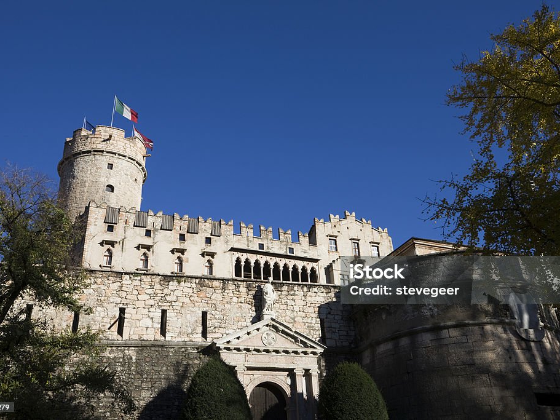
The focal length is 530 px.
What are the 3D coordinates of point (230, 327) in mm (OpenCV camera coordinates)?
(-1942, 4632, 21043)

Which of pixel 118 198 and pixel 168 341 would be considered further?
pixel 118 198

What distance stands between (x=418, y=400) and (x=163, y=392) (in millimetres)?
8935

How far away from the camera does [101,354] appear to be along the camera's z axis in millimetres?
18614

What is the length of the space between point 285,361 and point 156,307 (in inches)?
212

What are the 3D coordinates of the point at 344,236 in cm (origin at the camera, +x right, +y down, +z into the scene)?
(625, 256, 5170)

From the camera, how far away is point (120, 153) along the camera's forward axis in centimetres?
5041

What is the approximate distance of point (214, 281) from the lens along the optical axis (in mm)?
21870

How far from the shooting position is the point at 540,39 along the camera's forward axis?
14.4 metres

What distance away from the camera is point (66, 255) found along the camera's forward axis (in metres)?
16.3

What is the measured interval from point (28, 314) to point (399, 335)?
13.2m

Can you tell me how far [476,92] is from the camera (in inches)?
643

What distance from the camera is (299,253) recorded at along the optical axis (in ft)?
161

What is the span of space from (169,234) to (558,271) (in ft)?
115

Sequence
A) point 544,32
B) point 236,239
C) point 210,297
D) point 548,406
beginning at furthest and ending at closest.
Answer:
1. point 236,239
2. point 210,297
3. point 548,406
4. point 544,32

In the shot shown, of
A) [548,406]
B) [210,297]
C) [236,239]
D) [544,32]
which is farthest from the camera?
[236,239]

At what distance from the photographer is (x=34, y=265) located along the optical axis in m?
14.7

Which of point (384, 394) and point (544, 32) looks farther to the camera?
point (384, 394)

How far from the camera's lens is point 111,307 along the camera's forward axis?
20.1 meters

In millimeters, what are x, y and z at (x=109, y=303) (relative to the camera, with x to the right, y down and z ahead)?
(-6414, 3520, 20082)

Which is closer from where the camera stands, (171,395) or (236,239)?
(171,395)

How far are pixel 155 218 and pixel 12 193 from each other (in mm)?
30048

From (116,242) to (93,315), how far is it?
24416 mm
